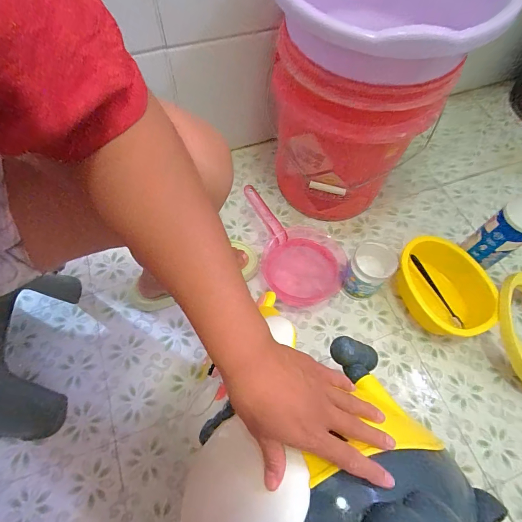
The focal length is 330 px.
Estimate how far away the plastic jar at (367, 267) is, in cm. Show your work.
Edges: (383, 244), (355, 298)
Real size across the view ≈ 12.5 cm
Apparent size = sqrt((383 - 355)^2 + (298 - 244)^2) = 61 px
Distance = focal length * real size / apparent size = 330 * 12.5 / 61 = 67.6 cm
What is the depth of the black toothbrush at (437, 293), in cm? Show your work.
Edges: (410, 254), (463, 328)
Real size across the view ≈ 18.9 cm
Apparent size = sqrt((463 - 410)^2 + (328 - 254)^2) = 91 px
Distance = focal length * real size / apparent size = 330 * 18.9 / 91 = 68.5 cm
